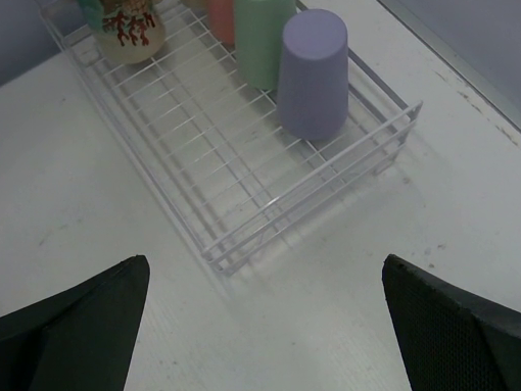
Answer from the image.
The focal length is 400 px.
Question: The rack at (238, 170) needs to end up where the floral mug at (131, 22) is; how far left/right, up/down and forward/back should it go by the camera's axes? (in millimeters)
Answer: left by 126; up by 174; back by 41

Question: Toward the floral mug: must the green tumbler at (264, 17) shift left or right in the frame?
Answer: left

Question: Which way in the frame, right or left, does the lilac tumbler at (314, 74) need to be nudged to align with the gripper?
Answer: left

